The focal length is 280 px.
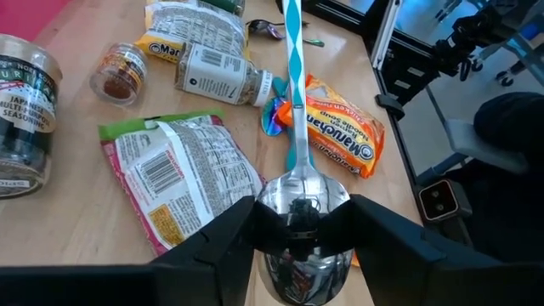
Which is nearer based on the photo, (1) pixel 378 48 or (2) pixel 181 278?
(2) pixel 181 278

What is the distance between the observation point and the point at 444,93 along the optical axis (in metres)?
2.740

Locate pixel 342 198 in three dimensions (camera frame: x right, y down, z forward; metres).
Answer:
(0.024, 0.015, 0.098)

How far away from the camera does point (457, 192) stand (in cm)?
33.3

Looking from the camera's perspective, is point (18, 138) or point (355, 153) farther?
point (355, 153)

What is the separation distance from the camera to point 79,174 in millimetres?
227

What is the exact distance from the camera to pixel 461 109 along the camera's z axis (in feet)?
8.783

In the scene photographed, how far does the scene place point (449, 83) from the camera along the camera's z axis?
292.2 cm

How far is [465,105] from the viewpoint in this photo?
9.032ft

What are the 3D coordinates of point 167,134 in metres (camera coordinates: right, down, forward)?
(-0.089, -0.018, 0.231)

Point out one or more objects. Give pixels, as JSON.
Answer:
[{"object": "blue-and-white striped handle", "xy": [292, 51]}]

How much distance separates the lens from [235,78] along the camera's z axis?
30.7 centimetres

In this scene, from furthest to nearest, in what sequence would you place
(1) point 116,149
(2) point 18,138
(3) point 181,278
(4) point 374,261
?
(1) point 116,149 > (2) point 18,138 > (4) point 374,261 > (3) point 181,278

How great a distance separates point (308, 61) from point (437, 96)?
2.675m

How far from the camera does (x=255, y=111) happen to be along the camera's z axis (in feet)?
1.142

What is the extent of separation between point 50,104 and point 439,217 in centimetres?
41.1

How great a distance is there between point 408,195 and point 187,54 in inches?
13.05

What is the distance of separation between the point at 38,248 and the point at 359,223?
220mm
